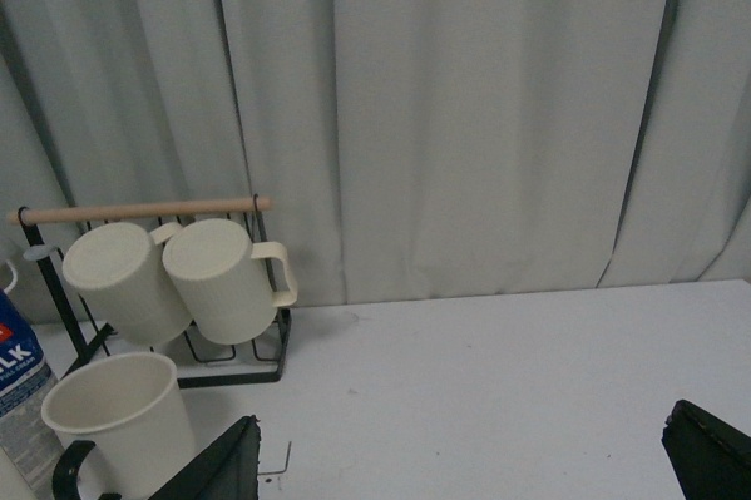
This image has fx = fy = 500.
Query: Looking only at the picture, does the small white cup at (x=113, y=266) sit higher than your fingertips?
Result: yes
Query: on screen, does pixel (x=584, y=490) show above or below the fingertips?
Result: below
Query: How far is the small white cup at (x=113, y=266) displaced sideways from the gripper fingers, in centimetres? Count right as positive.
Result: -25.5
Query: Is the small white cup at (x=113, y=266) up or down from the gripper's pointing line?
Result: down
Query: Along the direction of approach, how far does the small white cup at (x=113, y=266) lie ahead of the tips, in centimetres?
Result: 30.7
